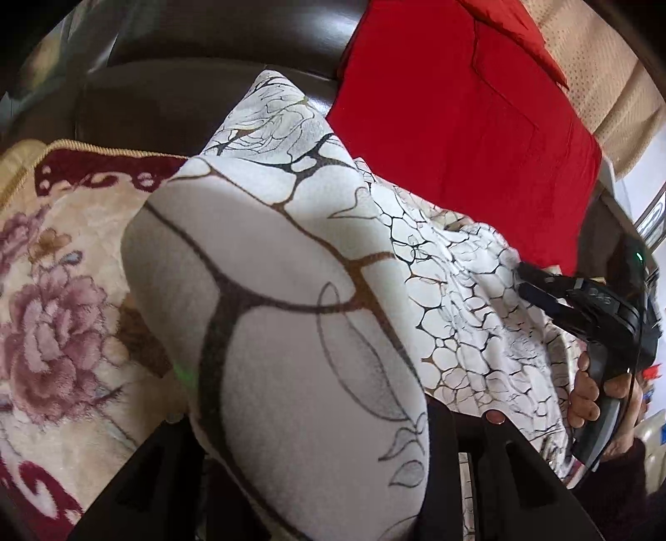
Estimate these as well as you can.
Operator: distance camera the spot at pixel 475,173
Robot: 42 centimetres
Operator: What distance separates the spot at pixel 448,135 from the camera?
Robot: 37 centimetres
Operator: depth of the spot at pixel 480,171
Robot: 42 centimetres
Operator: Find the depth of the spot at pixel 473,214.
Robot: 46 centimetres
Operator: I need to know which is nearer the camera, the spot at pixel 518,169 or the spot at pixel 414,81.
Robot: the spot at pixel 414,81
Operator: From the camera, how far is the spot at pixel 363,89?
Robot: 32 centimetres
